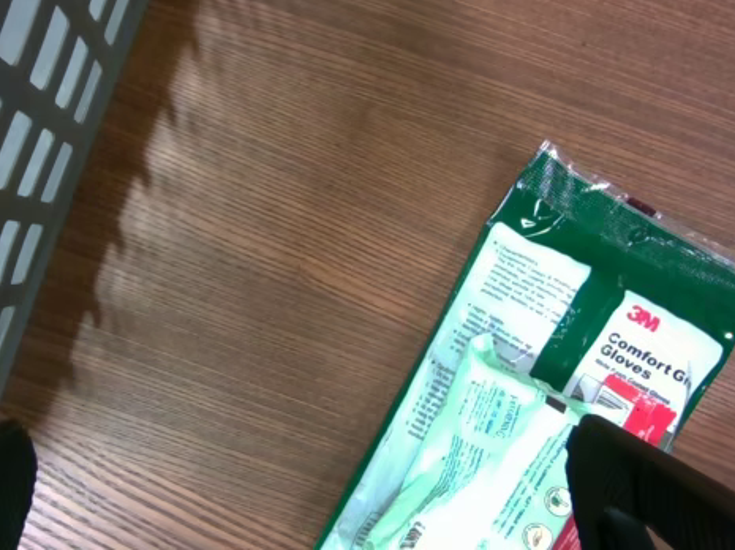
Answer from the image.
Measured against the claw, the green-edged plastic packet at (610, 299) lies right.
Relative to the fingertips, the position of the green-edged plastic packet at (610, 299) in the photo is higher.
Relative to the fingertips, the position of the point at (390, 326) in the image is higher.
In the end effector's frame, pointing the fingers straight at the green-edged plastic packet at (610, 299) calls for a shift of 15.4 cm to the right and 5.4 cm down.
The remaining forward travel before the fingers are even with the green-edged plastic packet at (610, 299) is 14.9 cm.
